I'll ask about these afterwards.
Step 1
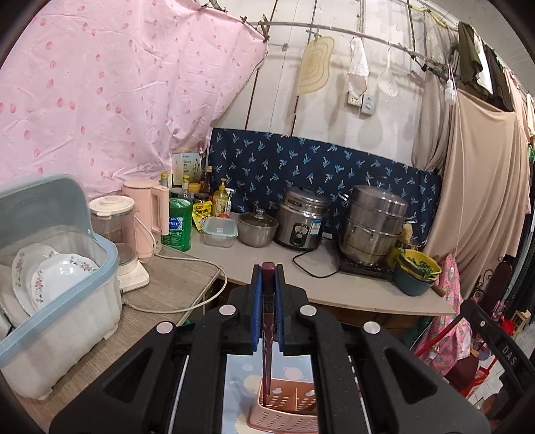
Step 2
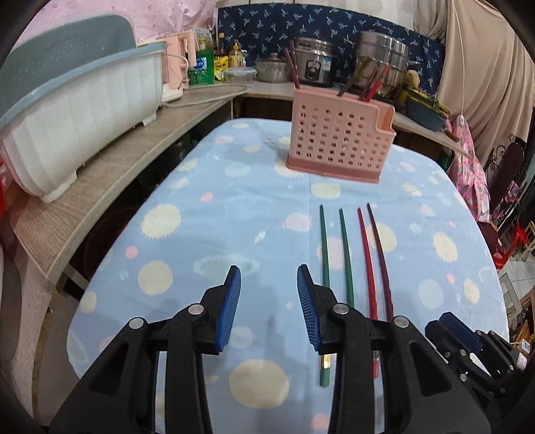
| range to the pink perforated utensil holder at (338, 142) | 31 centimeters |
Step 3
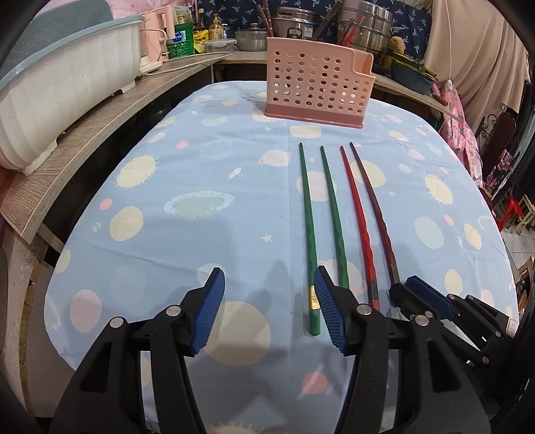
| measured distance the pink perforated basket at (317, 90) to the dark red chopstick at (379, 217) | 23 centimeters |
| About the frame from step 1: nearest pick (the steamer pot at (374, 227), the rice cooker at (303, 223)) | the steamer pot |
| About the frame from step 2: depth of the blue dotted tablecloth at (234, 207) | 29 centimeters |
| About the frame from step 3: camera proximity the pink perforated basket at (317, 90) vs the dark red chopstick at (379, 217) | the dark red chopstick |
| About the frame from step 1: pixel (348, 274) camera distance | 82 centimeters |
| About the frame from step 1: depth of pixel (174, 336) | 6 centimeters |
